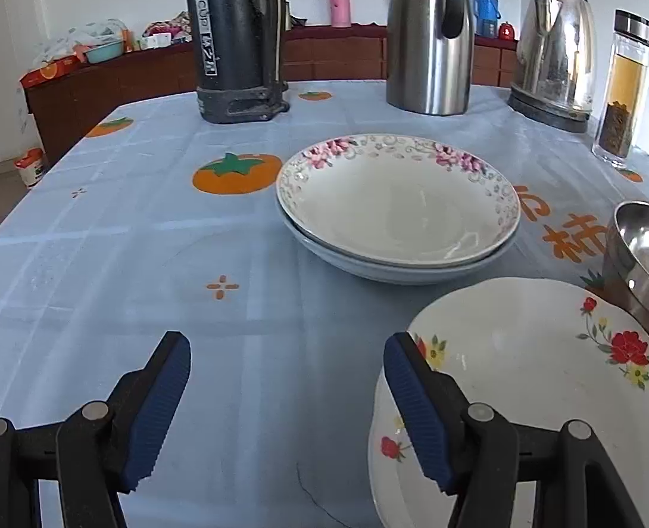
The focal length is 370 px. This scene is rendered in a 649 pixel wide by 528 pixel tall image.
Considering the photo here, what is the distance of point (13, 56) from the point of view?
174.5 centimetres

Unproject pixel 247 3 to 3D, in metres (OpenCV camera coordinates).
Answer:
(-0.086, -0.316, 0.357)

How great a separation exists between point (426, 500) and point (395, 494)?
0.092 feet

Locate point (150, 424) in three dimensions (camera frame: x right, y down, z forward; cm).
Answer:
(-4.2, 4.0, 7.7)

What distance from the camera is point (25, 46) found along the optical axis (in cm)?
172.5

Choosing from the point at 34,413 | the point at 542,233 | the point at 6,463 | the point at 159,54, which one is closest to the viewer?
the point at 6,463

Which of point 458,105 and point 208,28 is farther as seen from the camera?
point 458,105

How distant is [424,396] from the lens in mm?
87

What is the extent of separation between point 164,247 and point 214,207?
2.35 inches

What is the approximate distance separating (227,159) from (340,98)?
25.5 cm

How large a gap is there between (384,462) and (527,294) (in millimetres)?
121

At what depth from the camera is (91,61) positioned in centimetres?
174.7

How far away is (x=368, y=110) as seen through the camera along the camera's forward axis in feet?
1.581

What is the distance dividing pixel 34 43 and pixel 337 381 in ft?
10.422

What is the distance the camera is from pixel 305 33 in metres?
1.835

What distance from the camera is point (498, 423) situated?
2.91 inches

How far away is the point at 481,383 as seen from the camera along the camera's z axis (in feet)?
0.559

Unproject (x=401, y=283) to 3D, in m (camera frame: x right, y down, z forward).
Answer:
(0.043, 0.011, 0.203)

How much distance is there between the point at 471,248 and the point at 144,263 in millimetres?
229

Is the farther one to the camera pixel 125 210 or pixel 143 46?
pixel 143 46

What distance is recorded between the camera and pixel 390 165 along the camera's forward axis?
0.310m

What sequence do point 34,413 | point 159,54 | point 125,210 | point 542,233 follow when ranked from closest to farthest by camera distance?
point 34,413 < point 542,233 < point 125,210 < point 159,54

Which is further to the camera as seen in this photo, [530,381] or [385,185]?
[385,185]
